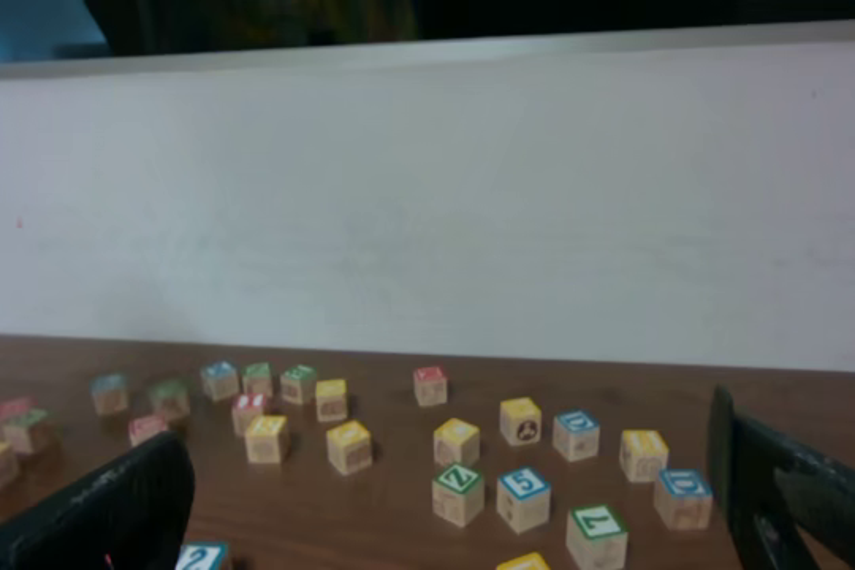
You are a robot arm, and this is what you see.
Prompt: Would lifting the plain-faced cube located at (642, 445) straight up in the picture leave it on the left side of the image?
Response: no

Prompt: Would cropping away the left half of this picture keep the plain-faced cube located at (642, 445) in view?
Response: yes

